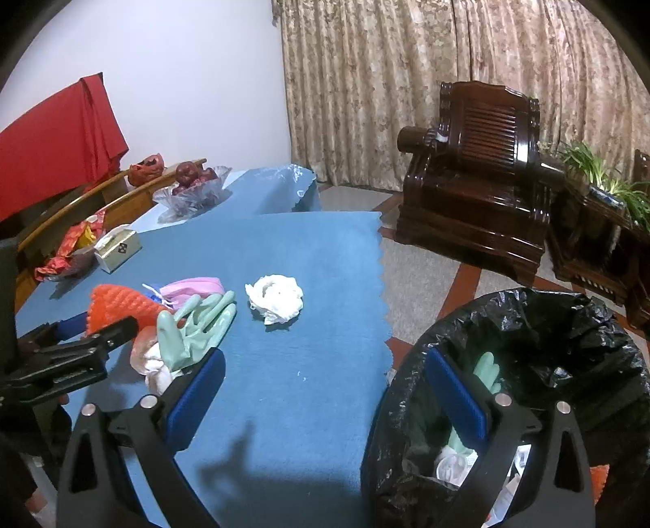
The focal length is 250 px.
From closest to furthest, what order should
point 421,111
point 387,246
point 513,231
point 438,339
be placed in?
1. point 438,339
2. point 513,231
3. point 387,246
4. point 421,111

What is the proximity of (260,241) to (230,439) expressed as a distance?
0.331 metres

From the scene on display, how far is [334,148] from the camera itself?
2.118m

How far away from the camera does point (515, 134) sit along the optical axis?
1.023 metres

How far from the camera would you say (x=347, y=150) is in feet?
6.800

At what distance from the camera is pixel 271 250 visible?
0.407 meters

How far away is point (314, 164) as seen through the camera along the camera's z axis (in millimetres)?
2355

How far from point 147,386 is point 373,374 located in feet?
0.759

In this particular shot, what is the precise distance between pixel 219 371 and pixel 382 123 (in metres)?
2.190

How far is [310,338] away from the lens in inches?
10.17

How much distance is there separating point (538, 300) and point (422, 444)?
7.96 inches

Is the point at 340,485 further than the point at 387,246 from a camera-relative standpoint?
No

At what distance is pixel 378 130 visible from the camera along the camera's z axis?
1.817m

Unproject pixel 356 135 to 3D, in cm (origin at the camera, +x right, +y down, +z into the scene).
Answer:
(27.7, -124.4, 194.5)

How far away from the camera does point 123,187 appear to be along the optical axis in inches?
47.37

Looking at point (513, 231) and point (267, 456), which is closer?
point (267, 456)

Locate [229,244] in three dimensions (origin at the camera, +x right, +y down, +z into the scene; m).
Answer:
(-0.179, -0.060, 0.440)

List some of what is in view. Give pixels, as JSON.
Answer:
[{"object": "bin", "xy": [549, 325]}]
